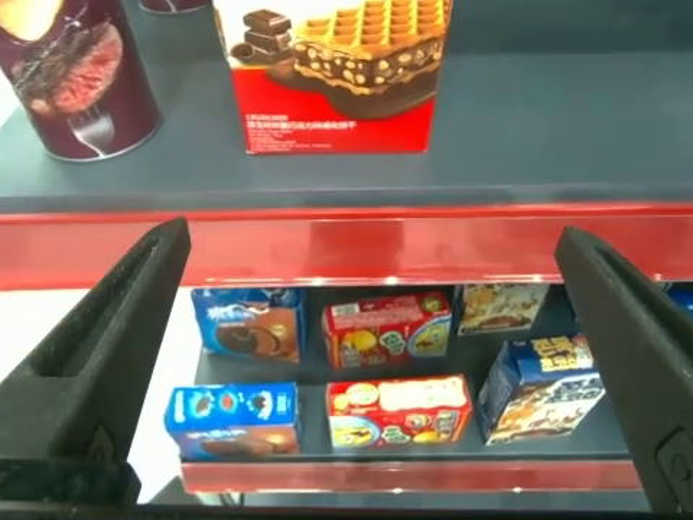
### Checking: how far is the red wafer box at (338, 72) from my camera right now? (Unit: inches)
8.6 in

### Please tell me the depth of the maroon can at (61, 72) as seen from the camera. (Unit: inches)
8.6 in

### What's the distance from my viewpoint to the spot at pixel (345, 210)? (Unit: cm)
22.8 cm

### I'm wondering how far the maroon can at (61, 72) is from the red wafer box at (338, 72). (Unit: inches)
5.1 in

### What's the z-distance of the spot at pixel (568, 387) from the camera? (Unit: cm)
44.5 cm

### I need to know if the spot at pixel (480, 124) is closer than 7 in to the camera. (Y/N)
N

